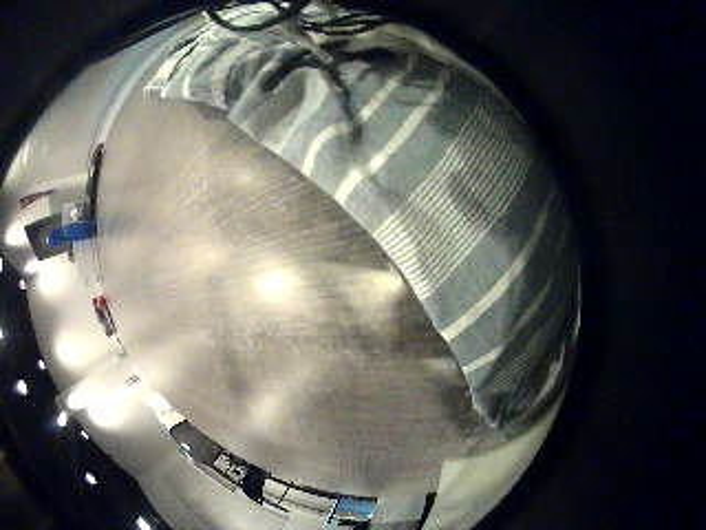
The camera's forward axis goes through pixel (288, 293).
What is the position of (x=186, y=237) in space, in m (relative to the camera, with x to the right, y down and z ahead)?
(-0.055, -0.031, 0.080)

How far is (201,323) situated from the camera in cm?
9.5

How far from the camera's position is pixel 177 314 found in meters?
0.109

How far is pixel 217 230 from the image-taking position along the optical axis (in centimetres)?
6.8

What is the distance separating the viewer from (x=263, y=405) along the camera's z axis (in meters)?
0.092

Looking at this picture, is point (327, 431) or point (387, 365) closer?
point (387, 365)

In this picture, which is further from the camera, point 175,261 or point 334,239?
point 175,261

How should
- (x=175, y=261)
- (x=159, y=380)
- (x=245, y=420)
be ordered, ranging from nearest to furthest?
1. (x=175, y=261)
2. (x=245, y=420)
3. (x=159, y=380)

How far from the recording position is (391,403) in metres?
0.054

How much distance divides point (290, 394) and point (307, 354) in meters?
0.031

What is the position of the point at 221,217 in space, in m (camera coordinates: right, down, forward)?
(-0.029, -0.033, 0.065)

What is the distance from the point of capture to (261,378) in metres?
0.084

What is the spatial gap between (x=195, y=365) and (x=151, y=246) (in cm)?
10.4

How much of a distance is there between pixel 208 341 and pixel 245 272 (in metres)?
0.059

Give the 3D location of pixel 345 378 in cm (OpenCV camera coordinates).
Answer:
(2.4, 3.5, 6.0)

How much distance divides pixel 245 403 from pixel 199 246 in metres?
0.106

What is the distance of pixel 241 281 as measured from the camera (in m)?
0.070

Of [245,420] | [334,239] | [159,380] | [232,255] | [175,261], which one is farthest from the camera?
[159,380]

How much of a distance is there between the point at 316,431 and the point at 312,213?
11.2cm

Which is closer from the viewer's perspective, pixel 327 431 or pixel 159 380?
pixel 327 431

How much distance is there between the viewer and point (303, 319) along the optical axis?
0.200 ft

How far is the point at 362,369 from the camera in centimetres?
5.6

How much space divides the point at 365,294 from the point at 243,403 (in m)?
0.111
